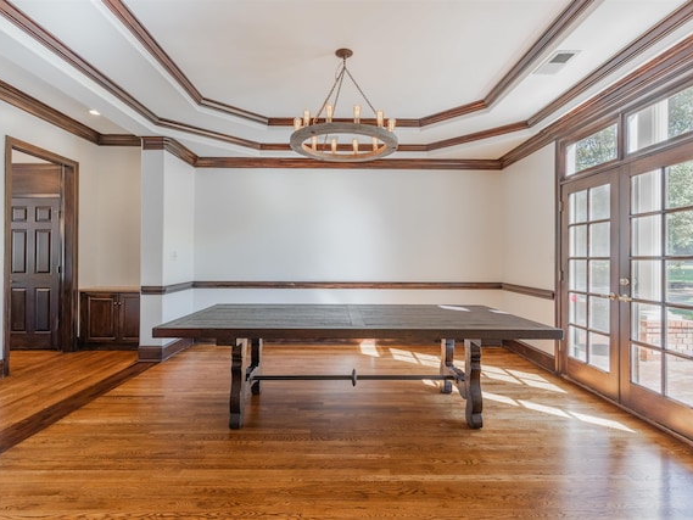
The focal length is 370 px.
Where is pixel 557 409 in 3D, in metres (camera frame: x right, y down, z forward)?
(1.71, 1.22, 3.03)

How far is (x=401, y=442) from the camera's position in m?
2.48

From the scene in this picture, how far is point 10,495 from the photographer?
1.90m

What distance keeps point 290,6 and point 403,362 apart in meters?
3.61

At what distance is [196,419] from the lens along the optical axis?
281 cm

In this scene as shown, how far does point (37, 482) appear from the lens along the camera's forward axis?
6.58 ft

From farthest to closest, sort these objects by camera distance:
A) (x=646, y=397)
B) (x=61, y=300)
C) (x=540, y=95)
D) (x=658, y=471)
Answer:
(x=61, y=300)
(x=540, y=95)
(x=646, y=397)
(x=658, y=471)

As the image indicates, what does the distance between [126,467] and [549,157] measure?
15.4 feet

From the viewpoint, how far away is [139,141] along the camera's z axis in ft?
16.6

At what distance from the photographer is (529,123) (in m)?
4.16

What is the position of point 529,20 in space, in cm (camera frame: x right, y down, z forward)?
(126, -166, 258)

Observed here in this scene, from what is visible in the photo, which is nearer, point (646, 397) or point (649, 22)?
point (649, 22)

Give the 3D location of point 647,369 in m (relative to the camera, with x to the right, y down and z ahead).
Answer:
(2.28, 0.83, 2.85)

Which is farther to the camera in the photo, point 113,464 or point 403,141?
point 403,141

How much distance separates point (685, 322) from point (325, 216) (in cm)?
399

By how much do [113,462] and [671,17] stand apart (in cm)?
437

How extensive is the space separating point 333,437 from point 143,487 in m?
1.15

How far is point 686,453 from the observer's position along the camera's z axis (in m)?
2.36

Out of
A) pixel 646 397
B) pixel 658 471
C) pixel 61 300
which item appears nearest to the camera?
pixel 658 471

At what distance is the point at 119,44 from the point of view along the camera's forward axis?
8.65ft

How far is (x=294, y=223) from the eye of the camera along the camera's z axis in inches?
212

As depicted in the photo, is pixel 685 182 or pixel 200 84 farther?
pixel 200 84

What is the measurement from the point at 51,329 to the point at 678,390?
639 centimetres
